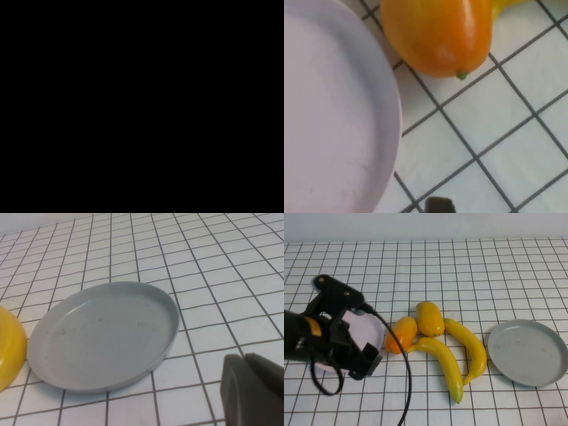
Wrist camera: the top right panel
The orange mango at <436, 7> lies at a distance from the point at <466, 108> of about 2.9 in.
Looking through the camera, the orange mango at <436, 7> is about 9.9 in away.
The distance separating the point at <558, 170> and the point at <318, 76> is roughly 6.6 in.
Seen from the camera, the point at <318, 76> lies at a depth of 11.9 in.
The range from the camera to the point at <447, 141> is 11.5 in.
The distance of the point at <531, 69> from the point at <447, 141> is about 2.9 in.
